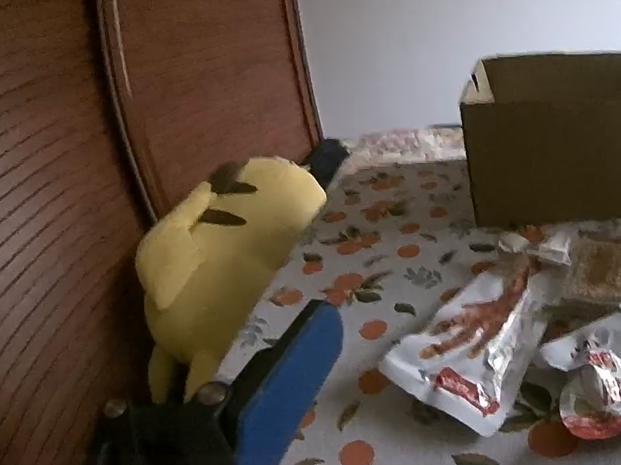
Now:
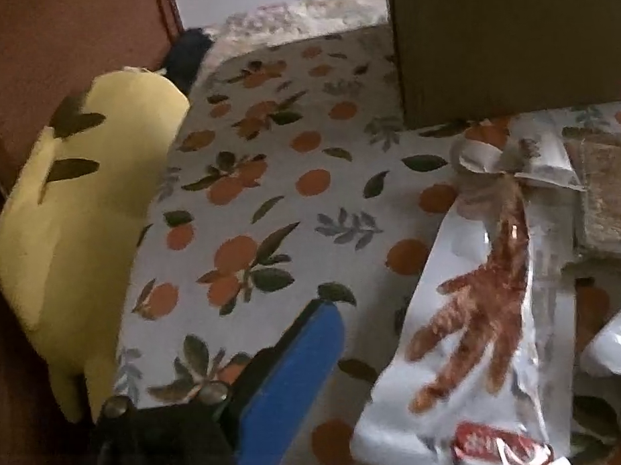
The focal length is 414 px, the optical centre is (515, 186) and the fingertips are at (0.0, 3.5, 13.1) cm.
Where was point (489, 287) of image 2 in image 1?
[491, 308]
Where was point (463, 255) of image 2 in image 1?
[484, 295]
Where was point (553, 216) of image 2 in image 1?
[554, 285]
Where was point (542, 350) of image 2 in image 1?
[515, 352]
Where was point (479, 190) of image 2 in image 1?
[507, 263]
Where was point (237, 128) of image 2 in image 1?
[363, 213]
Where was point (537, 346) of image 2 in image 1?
[513, 349]
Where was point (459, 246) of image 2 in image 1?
[484, 290]
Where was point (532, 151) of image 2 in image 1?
[544, 239]
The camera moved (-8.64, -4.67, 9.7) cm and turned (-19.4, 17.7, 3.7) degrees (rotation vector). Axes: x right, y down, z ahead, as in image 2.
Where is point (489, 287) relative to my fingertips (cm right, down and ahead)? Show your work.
Match in image 1: (491, 308)
Lens distortion: small
With the camera's turn undone = (491, 308) rotated by (19.4, -17.7, -3.7) degrees = (363, 172)
Disparity in x = 363 - 489 = -126 px
Pixels from centre = 363 - 515 = -152 px
Depth = (focal length * move right - pixels from centre * move ahead) / disparity = (414 * (-8.64) - (-152) * 9.7) / (-126) = (-3576.96 - (-1474.4)) / (-126) = -2102.56 / (-126) = 16.7 cm
Right of the camera = (x - centre x) * depth / focal length = (489 - 515) * 16.7 / 414 = -1.0 cm
Down from the camera = (y - centre y) * depth / focal length = (287 - 186) * 16.7 / 414 = 4.1 cm
From the fingertips = (right, down, depth) - fingertips = (-1.0, 4.1, 16.7) - (0.0, 3.5, 13.1) = (-1.0, 0.6, 3.6) cm
Is that point where the fingertips would close? no
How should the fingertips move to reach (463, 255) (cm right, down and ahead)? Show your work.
Match in image 1: (484, 295)
Lens distortion: small
With the camera's turn undone = (484, 295) rotated by (19.4, -17.7, -3.7) degrees = (353, 160)
Disparity in x = 353 - 463 = -110 px
Pixels from centre = 353 - 515 = -162 px
Depth = (focal length * move right - pixels from centre * move ahead) / disparity = (414 * (-8.64) - (-162) * 9.7) / (-110) = (-3576.96 - (-1571.4)) / (-110) = -2005.56 / (-110) = 18.2 cm
Right of the camera = (x - centre x) * depth / focal length = (463 - 515) * 18.2 / 414 = -2.3 cm
Down from the camera = (y - centre y) * depth / focal length = (255 - 186) * 18.2 / 414 = 3.0 cm
From the fingertips = (right, down, depth) - fingertips = (-2.3, 3.0, 18.2) - (0.0, 3.5, 13.1) = (-2.3, -0.5, 5.1) cm
Is that point where the fingertips would close? no
